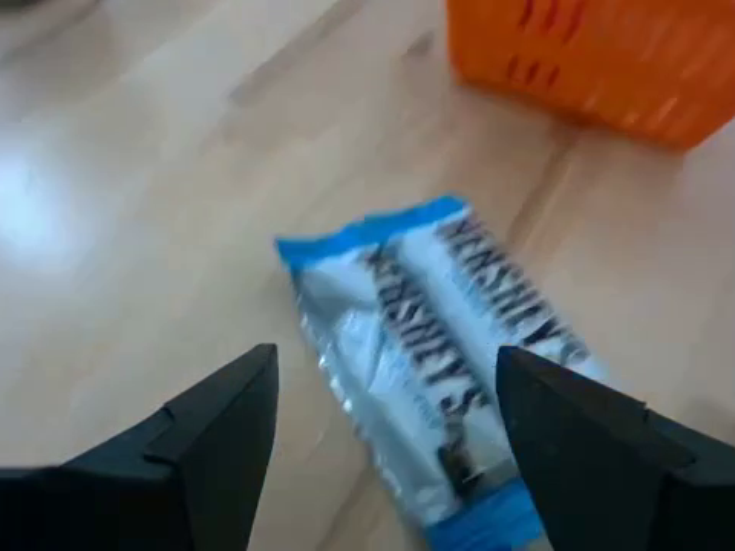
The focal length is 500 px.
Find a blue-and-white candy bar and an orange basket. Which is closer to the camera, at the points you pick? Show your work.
Blue-and-white candy bar: at (452, 360), depth ≈ 12.2 cm
Orange basket: at (616, 61), depth ≈ 14.5 cm
Compare the depths: 12.2 < 14.5
Closer: blue-and-white candy bar
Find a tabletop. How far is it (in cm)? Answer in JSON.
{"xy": [32, 199], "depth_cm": 16.3}
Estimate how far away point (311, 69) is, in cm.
19.3
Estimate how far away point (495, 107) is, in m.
0.18
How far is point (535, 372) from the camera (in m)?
0.09
